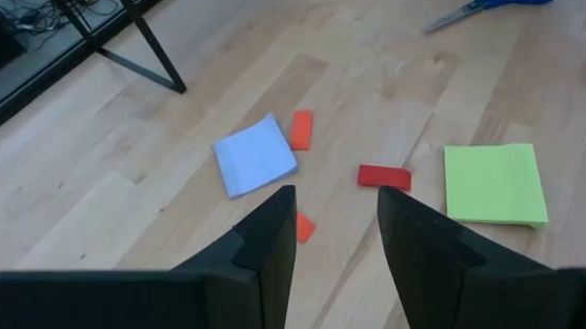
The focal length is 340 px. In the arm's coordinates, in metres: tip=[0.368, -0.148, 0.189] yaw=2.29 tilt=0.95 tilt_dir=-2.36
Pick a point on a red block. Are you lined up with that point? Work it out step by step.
Red block: at (376, 176)
Spot straight below the gripper: (346, 306)
Gap right in the picture ≈ 0.036 m
Gap up in the picture ≈ 0.114 m
Picture right, in the arm's axes = (cos(yaw), sin(yaw)) = (cos(2.29), sin(2.29)) = (-0.659, 0.752)
Picture up, in the arm's axes = (-sin(yaw), cos(yaw)) = (-0.752, -0.659)
Move = gap right × picture right + gap up × picture up = 0.036 × (-0.659, 0.752) + 0.114 × (-0.752, -0.659) = (-0.109, -0.048) m
Goal = tip + move = (0.368, -0.148) + (-0.109, -0.048) = (0.259, -0.196) m
Length of the move = √((-0.109)² + (-0.048)²) = 0.119 m
Lined up (within 0.02 m)? 0.119 ≥ 0.02, so no
